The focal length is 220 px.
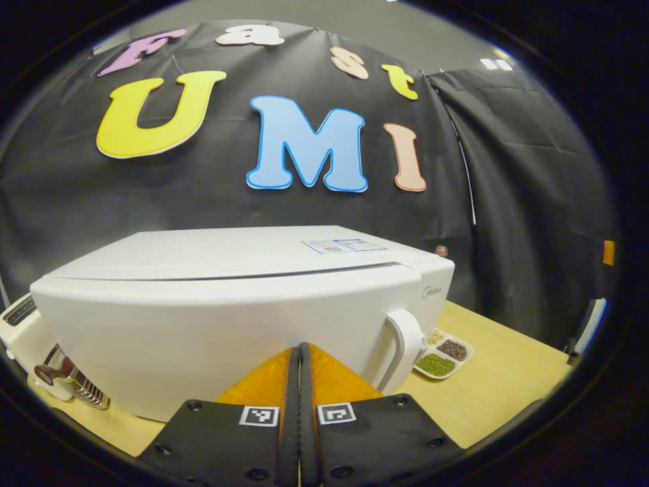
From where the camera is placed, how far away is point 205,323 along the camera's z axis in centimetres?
10.8

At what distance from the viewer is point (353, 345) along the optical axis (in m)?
0.16

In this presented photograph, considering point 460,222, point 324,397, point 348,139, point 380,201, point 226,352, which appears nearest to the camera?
point 324,397

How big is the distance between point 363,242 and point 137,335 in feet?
0.90

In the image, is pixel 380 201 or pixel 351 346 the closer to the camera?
pixel 351 346

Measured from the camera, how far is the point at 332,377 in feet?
0.32

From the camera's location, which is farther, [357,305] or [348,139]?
[348,139]

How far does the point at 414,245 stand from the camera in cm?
75.8

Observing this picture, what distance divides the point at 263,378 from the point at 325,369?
0.117ft

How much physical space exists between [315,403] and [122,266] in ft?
0.63

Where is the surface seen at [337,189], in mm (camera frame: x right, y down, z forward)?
(41, -174, 601)

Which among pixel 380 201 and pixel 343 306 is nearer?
pixel 343 306

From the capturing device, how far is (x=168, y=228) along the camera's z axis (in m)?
0.40

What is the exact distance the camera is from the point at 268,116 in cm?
46.3

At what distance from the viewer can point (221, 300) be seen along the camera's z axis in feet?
0.36

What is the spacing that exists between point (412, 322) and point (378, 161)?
648 mm

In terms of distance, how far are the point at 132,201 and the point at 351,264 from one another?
486mm

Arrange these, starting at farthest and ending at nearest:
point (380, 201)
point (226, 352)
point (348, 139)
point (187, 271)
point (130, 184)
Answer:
point (380, 201), point (348, 139), point (130, 184), point (187, 271), point (226, 352)

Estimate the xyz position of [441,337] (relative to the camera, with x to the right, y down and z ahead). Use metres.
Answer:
(0.292, 0.250, 0.422)

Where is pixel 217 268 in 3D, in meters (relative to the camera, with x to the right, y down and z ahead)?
(-0.084, 0.022, 0.154)

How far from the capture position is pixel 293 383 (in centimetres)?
8.8

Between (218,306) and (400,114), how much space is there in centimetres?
96.2

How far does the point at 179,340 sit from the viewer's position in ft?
0.34
